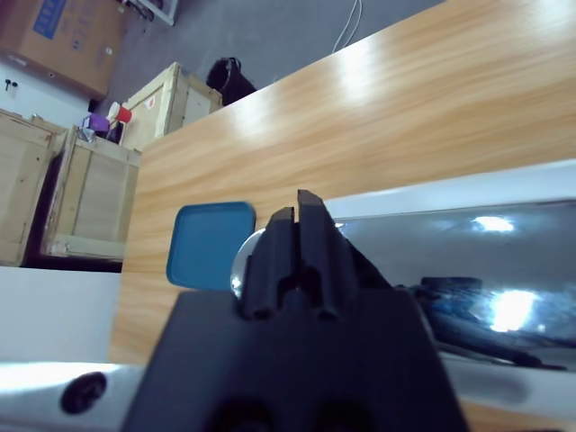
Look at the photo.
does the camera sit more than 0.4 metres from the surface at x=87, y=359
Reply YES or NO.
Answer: YES
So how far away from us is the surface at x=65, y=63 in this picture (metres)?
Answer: I'd estimate 3.065 metres.
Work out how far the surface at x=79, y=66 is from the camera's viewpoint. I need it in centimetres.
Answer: I'd say 318.5 centimetres.
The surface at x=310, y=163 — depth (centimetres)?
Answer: About 41.0 centimetres.
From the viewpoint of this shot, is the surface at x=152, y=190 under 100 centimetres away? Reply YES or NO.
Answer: YES
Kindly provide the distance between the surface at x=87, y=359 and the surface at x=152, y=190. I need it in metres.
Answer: Approximately 0.468 metres.
